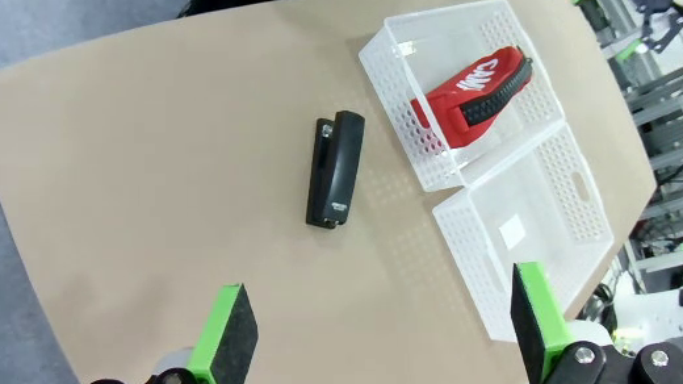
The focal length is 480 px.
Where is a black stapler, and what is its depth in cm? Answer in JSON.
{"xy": [338, 144], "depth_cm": 46.9}
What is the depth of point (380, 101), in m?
0.58
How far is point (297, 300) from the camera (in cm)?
44.7
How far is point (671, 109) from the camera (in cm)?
214.5
